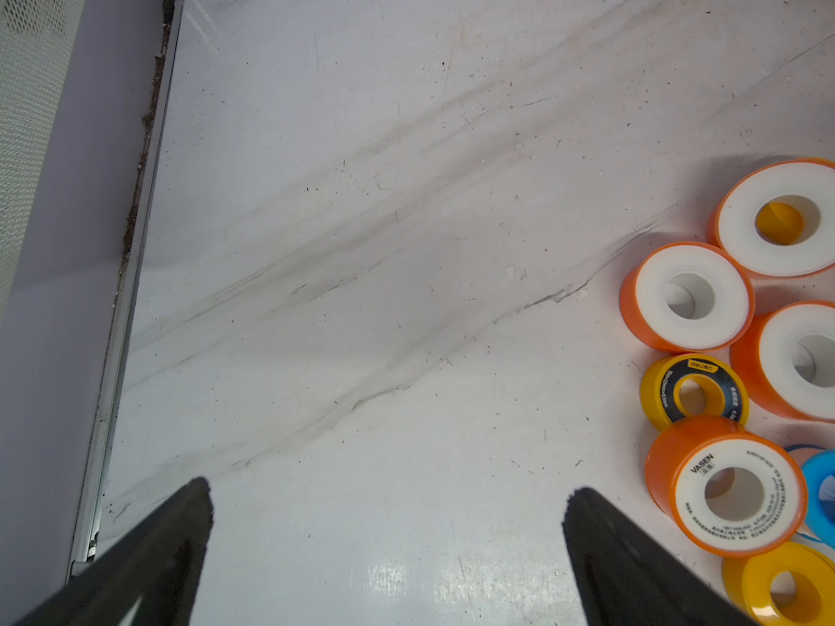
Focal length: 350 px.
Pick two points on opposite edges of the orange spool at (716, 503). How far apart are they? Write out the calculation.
Real size: about 6.8 cm
Edge pixels: (695, 542), (753, 435)
Size in the image = sqrt((753 - 695)^2 + (542 - 435)^2) = 122 px
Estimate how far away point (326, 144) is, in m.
0.337
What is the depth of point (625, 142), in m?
0.290
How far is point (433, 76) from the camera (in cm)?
33.3
